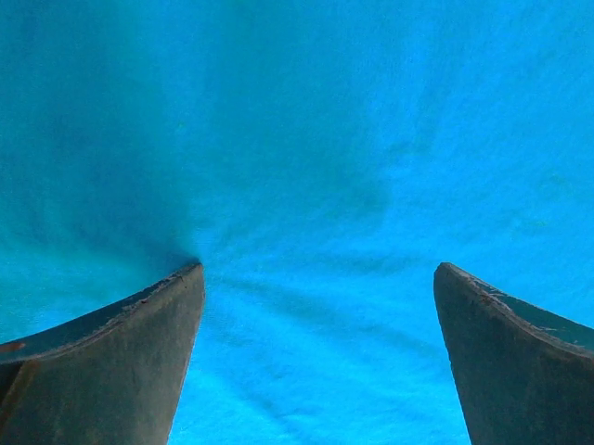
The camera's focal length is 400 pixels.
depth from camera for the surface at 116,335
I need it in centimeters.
Around 8.9 centimeters
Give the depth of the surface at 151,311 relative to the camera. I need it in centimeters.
Around 10.7 centimeters
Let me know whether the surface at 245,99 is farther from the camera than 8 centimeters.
Yes
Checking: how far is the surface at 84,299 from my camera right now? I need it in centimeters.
Around 14.2 centimeters
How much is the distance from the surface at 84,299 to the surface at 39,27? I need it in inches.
Around 3.4 inches
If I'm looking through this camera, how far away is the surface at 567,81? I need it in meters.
Around 0.170 meters
